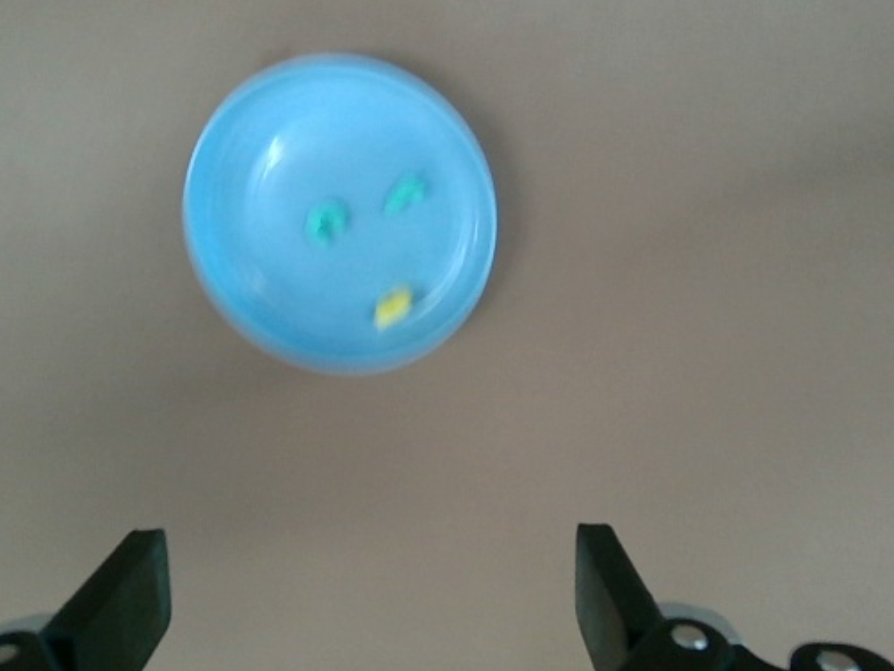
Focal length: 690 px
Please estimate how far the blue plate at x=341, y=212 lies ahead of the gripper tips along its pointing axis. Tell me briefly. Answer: About 29.0cm.
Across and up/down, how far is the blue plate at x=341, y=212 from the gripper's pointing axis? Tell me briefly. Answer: The gripper should go 4.1cm left and 8.2cm up.
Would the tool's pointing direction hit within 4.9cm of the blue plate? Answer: No
